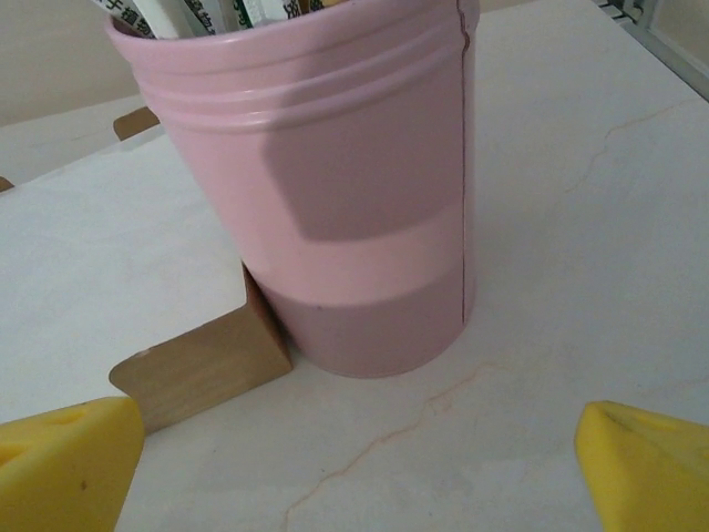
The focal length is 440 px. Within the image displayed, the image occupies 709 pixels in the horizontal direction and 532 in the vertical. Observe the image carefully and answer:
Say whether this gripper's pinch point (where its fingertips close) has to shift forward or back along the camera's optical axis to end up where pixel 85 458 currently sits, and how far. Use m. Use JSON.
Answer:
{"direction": "back", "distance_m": 0.017}

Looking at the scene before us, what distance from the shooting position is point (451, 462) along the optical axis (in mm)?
172

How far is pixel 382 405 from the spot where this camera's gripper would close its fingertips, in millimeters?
103

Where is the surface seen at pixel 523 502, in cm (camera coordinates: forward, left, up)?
(15.9, -6.3, -8.7)

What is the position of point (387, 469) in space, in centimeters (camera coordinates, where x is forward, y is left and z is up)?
(17.5, -1.4, -8.2)

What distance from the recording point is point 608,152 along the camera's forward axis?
269mm

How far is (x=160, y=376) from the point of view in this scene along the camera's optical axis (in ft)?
0.585

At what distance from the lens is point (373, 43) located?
9.2 cm

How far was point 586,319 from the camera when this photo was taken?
0.200 meters

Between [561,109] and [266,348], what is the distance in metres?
0.261

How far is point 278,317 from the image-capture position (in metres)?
0.201

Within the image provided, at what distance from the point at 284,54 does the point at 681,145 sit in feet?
0.897

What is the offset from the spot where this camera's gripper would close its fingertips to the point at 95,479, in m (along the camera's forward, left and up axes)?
(-0.014, 0.049, -0.006)

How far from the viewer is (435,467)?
17.2 cm

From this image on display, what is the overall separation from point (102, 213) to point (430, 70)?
22.8 centimetres

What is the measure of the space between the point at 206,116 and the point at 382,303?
8.6cm

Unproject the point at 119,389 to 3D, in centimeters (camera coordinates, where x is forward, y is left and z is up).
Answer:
(17.4, 9.4, -5.0)

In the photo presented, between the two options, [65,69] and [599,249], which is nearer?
[599,249]

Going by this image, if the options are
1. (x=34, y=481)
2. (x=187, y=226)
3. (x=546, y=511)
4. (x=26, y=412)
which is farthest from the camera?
(x=187, y=226)

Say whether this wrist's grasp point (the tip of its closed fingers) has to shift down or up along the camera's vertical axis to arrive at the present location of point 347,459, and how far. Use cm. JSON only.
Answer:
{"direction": "down", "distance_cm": 4.7}

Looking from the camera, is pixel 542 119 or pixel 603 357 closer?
pixel 603 357

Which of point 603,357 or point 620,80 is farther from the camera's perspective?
point 620,80

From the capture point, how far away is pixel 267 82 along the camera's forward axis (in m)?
0.095

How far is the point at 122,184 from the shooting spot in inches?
10.63

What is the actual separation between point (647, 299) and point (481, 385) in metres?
0.089

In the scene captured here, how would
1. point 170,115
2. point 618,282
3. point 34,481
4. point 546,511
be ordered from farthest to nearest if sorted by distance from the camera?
point 618,282 → point 546,511 → point 170,115 → point 34,481

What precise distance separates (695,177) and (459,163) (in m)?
0.195
